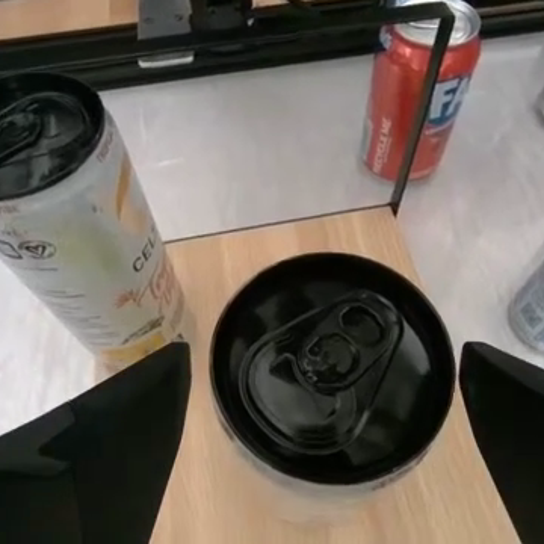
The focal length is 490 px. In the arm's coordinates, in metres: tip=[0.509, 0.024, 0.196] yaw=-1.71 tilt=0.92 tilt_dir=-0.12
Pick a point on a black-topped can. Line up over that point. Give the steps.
Black-topped can: at (328, 377)
Going straight down, the gripper lands at: (321, 362)
Error right in the picture ≈ 0.002 m
Error up in the picture ≈ -0.004 m
Picture right, in the arm's axes = (cos(yaw), sin(yaw)) = (cos(-1.71), sin(-1.71)) = (-0.139, -0.990)
Picture up, in the arm's axes = (-sin(yaw), cos(yaw)) = (0.990, -0.139)
Move = error right × picture right + error up × picture up = 0.002 × (-0.139, -0.990) + (-0.004) × (0.990, -0.139) = (-0.004, -0.001) m
Target = tip + move = (0.509, 0.024) + (-0.004, -0.001) = (0.505, 0.023) m
Distance to move = √((-0.004)² + (-0.001)²) = 0.004 m
Lined up already (within 0.02 m)? 0.004 < 0.02, so yes
